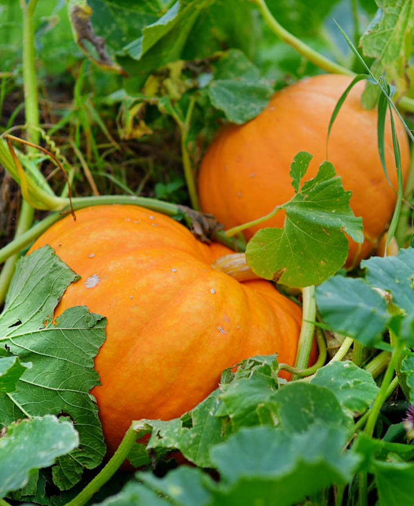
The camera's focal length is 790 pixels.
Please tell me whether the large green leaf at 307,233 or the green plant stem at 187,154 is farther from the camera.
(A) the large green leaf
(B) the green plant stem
B
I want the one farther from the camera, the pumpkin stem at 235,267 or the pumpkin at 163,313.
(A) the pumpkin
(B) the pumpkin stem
B
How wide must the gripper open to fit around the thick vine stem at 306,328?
1.5 cm.
